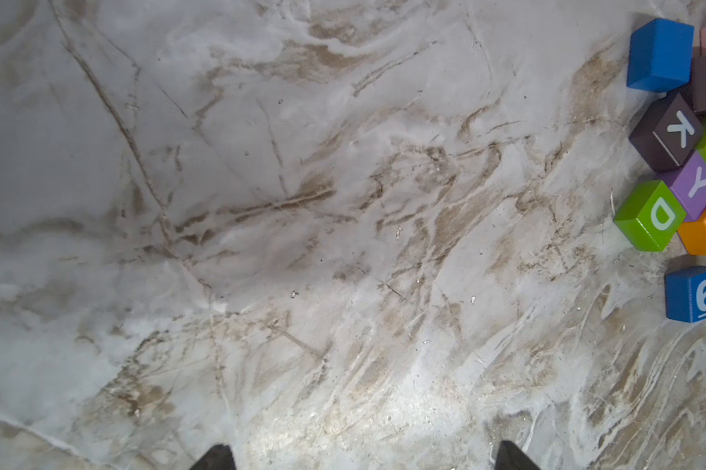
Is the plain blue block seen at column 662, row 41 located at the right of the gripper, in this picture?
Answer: Yes.
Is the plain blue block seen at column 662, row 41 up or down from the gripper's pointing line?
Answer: Up.
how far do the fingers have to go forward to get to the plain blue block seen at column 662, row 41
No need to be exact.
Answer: Roughly 16 centimeters.
